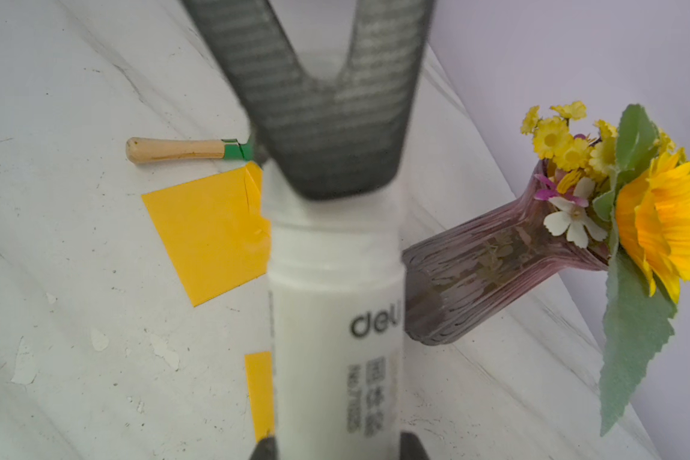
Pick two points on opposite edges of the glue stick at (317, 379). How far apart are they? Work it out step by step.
Physical span ≈ 2.4 cm
Edges: (273, 381), (401, 377)
Apparent span = sqrt((401 - 273)^2 + (381 - 377)^2) = 128 px
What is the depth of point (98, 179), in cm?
36.2
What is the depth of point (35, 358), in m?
0.29
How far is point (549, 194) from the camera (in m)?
0.26
